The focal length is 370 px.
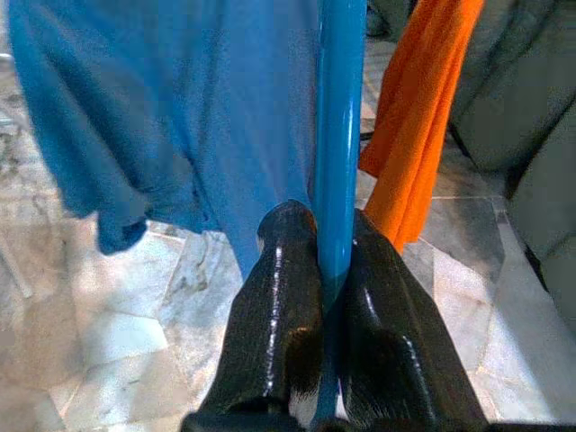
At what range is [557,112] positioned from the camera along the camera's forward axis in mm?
787

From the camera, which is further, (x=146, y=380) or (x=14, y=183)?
(x=14, y=183)

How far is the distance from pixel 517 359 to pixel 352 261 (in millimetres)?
944

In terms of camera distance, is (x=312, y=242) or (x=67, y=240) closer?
(x=312, y=242)

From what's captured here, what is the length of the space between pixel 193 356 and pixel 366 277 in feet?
2.695

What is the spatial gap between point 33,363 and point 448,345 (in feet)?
3.211

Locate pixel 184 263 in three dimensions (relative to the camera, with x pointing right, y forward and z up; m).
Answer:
(-0.257, 0.906, -0.124)

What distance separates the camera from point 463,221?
3.190 feet

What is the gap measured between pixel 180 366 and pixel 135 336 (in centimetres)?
12.7

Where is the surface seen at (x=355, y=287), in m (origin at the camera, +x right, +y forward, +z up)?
(0.012, 0.065, -0.013)

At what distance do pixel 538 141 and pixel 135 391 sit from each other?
3.426 feet

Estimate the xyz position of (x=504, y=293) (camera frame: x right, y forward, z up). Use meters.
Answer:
(0.521, 0.880, -0.194)

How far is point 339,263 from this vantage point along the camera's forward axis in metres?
0.069

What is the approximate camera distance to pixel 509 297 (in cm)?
87.6

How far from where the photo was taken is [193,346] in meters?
0.807

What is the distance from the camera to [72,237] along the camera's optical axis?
0.940 m

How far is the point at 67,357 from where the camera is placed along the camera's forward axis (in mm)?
798

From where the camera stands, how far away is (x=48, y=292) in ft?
2.849

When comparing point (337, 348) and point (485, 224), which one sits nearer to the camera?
point (337, 348)

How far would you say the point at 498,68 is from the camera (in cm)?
85.9

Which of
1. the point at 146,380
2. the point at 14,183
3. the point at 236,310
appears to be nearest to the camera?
the point at 236,310

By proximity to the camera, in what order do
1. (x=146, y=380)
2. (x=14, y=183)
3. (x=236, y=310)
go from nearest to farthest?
(x=236, y=310), (x=146, y=380), (x=14, y=183)
